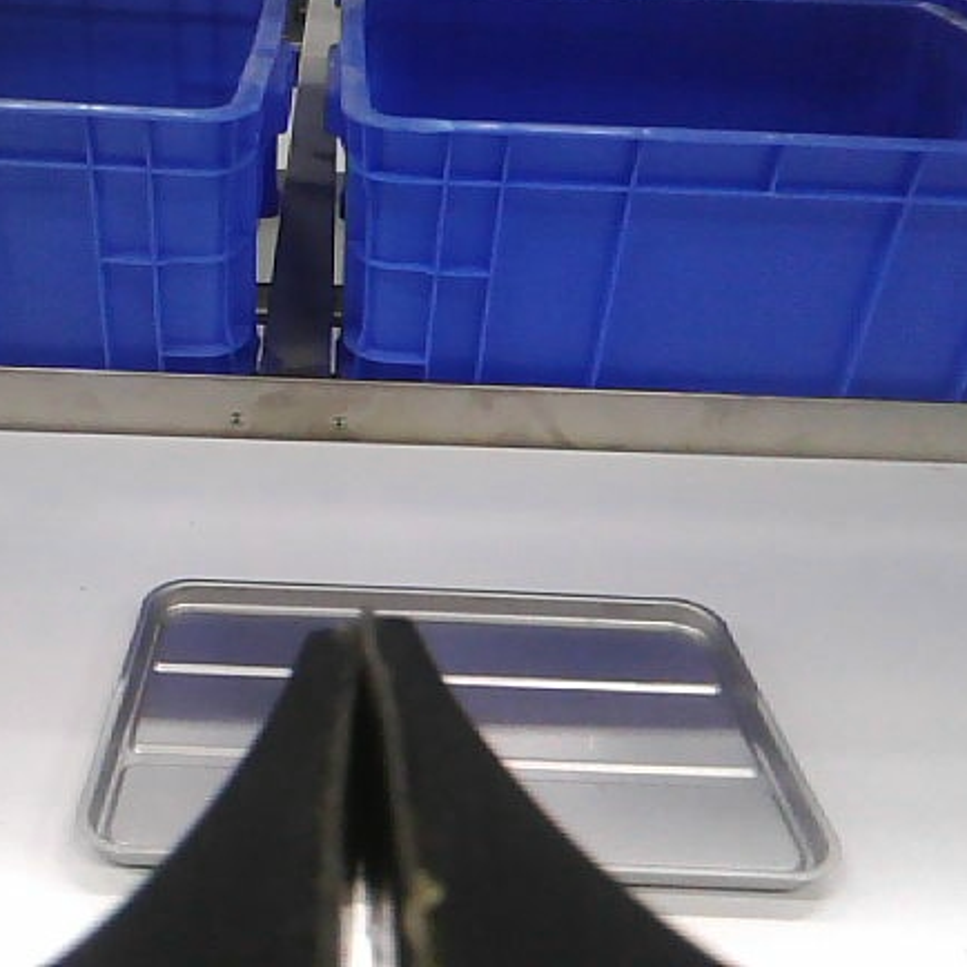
Taken left-right from the claw, the tray near (622, 709) is located 10 centimetres to the right.
Moving straight along its axis, the tool tip reaches the level of the tray near (622, 709) after 25 centimetres.
Viewed through the wrist-mounted camera, the tray near (622, 709) is displaced vertically from the gripper's boresight by 18 centimetres down.
